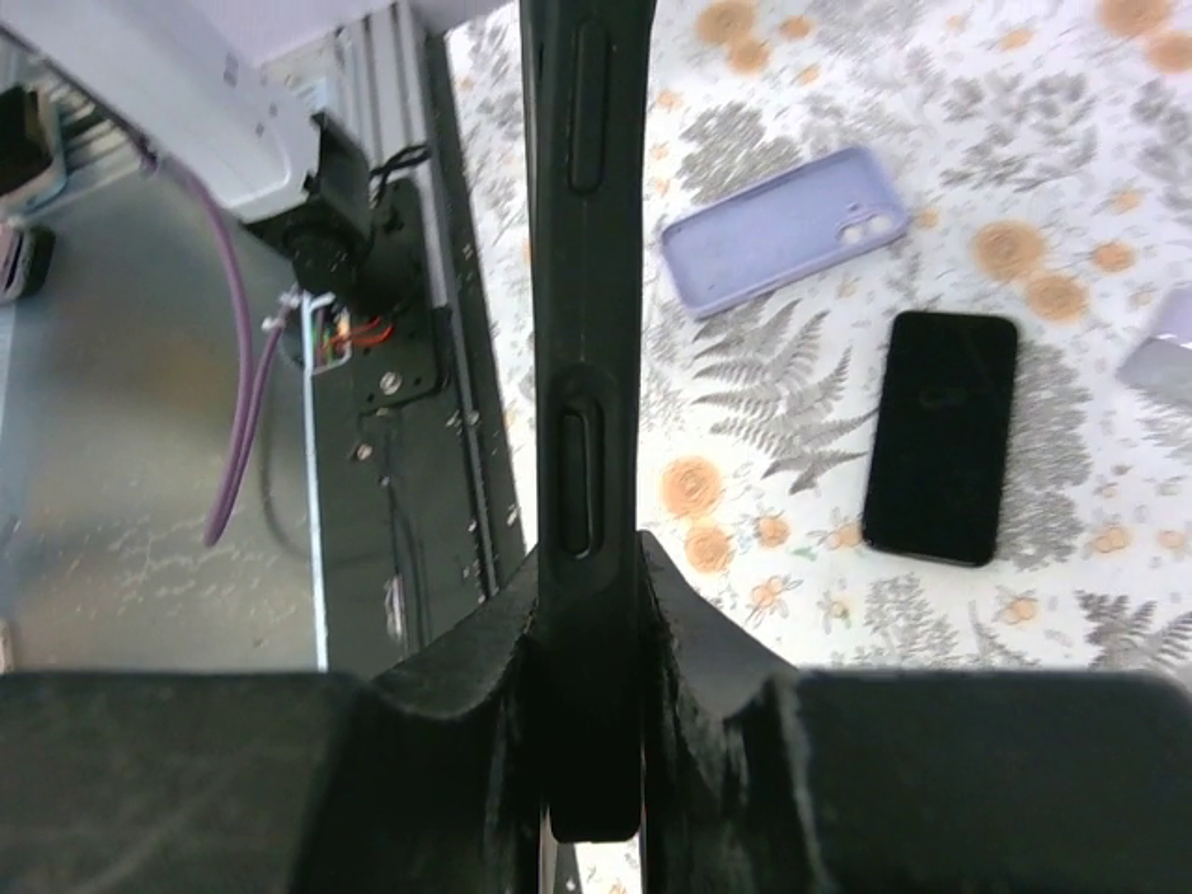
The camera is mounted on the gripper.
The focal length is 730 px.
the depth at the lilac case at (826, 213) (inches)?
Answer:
Measured from the camera, the lilac case at (826, 213) is 19 in away.
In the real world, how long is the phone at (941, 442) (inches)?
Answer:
The longest side of the phone at (941, 442) is approximately 6 in.
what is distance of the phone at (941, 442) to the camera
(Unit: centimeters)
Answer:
The estimated depth of the phone at (941, 442) from the camera is 41 cm.
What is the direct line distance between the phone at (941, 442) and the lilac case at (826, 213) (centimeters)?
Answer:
A string stretched from the phone at (941, 442) to the lilac case at (826, 213) would measure 17 cm.
